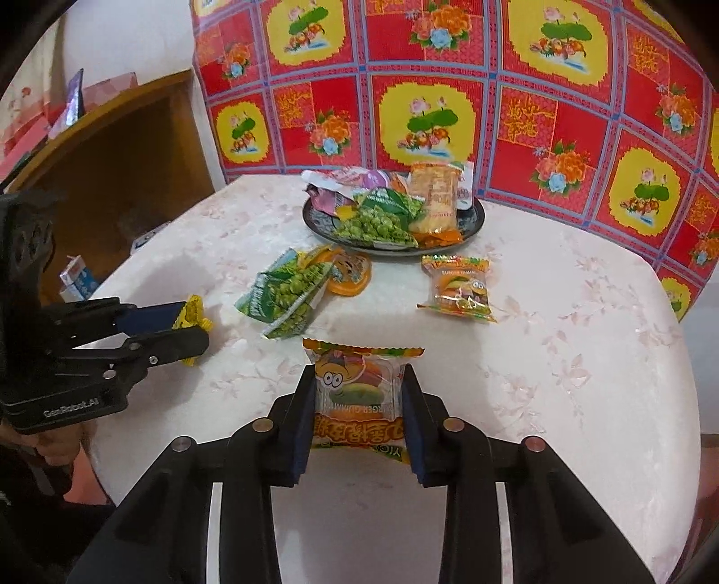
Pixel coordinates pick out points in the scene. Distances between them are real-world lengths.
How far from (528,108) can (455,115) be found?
8.5 cm

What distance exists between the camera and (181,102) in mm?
316

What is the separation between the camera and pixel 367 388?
103 millimetres

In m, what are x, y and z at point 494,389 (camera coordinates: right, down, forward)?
(0.075, 0.049, 0.136)

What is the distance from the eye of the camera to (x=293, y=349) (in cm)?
16.4

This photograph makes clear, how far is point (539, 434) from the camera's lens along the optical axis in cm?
11.2

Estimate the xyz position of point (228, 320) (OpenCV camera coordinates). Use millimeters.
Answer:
(-96, 14, 184)

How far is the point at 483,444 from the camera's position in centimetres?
6.6

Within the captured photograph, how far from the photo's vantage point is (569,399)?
0.12m

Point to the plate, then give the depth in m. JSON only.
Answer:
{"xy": [472, 220], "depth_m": 0.234}

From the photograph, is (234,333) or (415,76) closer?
(234,333)

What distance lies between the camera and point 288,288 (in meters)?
0.15

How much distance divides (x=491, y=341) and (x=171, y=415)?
0.681 ft

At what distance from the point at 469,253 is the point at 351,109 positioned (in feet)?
0.76

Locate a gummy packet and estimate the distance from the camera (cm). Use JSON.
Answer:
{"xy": [360, 391], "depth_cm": 10.3}

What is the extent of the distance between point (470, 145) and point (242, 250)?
10.69 inches

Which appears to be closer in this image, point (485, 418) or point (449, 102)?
point (485, 418)

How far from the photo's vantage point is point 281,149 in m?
0.36

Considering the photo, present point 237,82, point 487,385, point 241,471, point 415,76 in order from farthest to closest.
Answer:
1. point 237,82
2. point 415,76
3. point 487,385
4. point 241,471
